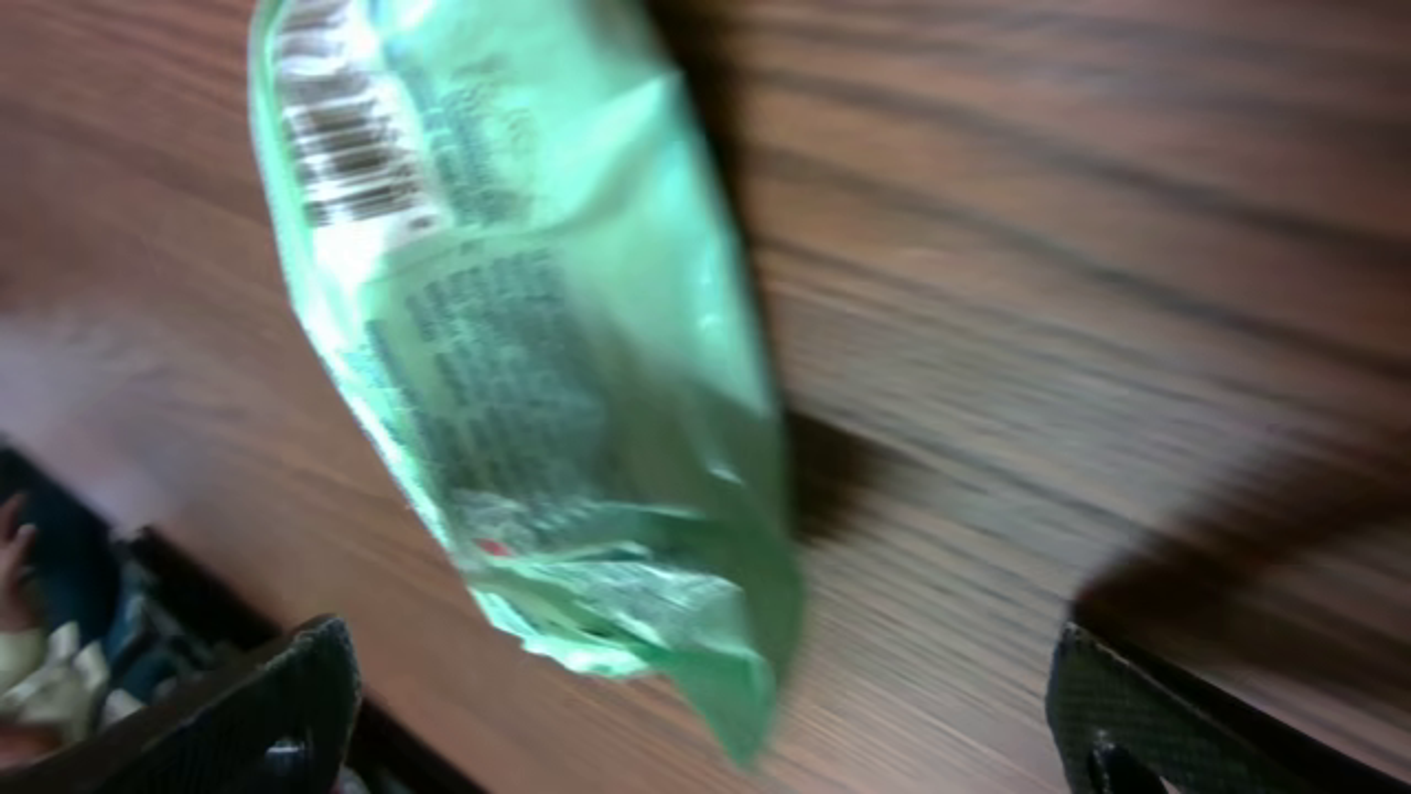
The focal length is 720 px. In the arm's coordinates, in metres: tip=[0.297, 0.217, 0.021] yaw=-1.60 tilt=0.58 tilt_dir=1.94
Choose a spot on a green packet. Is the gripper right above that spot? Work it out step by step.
Green packet: at (508, 232)
Where the gripper would land: (724, 618)
Offset right in the picture ~ -0.030 m
Offset up in the picture ~ 0.050 m
Picture right, in the arm's axes = (cos(yaw), sin(yaw)) = (cos(-1.60), sin(-1.60)) = (-0.029, -1.000)
Picture up, in the arm's axes = (-sin(yaw), cos(yaw)) = (1.000, -0.029)
Move = offset right * picture right + offset up * picture up = -0.030 * (-0.029, -1.000) + 0.050 * (1.000, -0.029) = (0.051, 0.029) m
Target = tip + move = (0.297, 0.217) + (0.051, 0.029) = (0.348, 0.246) m
Length of the move = sqrt(0.051**2 + 0.029**2) = 0.059 m
Lined up (within 0.02 m)? 0.059 >= 0.02, so no
